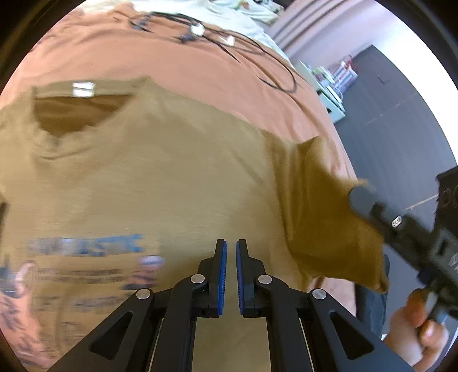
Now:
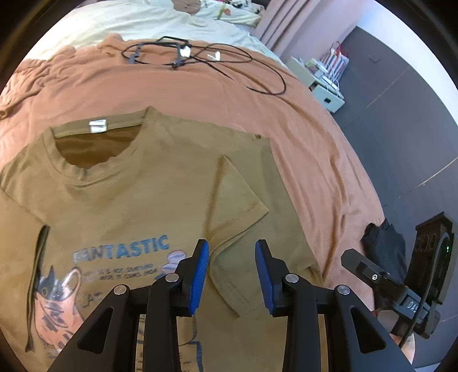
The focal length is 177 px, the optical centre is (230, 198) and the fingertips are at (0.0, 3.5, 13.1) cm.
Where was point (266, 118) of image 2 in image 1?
[272, 113]
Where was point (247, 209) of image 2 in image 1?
[240, 210]
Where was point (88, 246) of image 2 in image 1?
[47, 236]
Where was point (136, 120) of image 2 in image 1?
[129, 89]
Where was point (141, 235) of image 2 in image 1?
[110, 230]
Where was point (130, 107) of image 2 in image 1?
[124, 74]
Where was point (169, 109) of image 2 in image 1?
[167, 83]
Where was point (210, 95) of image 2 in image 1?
[216, 76]
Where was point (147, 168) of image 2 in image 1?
[129, 146]
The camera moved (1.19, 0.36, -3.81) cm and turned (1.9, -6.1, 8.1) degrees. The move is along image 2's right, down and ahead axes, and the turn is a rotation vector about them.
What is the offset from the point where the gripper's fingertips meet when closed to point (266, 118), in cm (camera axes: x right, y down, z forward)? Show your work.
Match in image 1: (272, 113)
Lens distortion: noticeable, but triangulation still works here
Corrected for the turn = (272, 113) rotated by (-1.9, 6.1, -8.1) degrees = (279, 111)
Shift in x = 279 - 266 = 13 px
Pixels from centre = 279 - 230 = 49 px
Depth = (focal length · move right - pixels from centre · move ahead) / shift = (177 · 1.19 - 49 · (-3.81)) / 13 = (210.63 - (-186.69)) / 13 = 397.32 / 13 = 30.6 cm
Right of the camera ≈ 7.0 cm
Down from the camera ≈ -15.0 cm
Offset = (right, down, depth) - fingertips = (7.0, -15.0, 30.6) - (0.0, 3.5, 13.1) = (7.0, -18.5, 17.5) cm
Between the fingers? no
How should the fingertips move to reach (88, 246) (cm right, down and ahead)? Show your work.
Match in image 1: (47, 236)
Lens distortion: too large to triangulate
Depth ≈ 13.4 cm
Right of the camera ≈ -14.7 cm
Down from the camera ≈ 5.0 cm
Offset = (right, down, depth) - fingertips = (-14.7, 5.0, 13.4) - (0.0, 3.5, 13.1) = (-14.7, 1.5, 0.3) cm
Between the fingers? no
